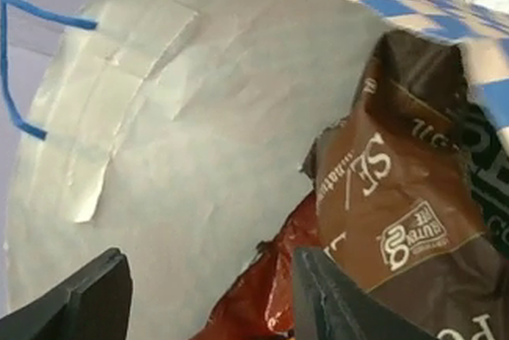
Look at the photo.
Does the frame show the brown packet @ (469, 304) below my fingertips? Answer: yes
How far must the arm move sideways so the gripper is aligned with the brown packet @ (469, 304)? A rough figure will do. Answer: right: 9 centimeters
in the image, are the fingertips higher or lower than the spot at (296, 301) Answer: higher
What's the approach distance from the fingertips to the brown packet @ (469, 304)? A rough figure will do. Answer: 3 centimeters
